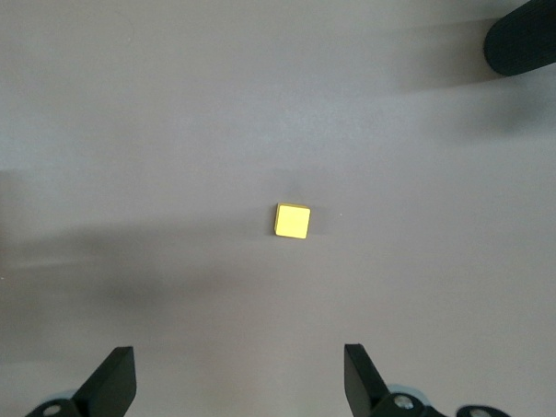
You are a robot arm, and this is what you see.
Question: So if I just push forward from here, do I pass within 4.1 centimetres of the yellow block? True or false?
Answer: False

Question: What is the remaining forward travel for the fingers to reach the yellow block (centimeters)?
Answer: About 42.3 centimetres

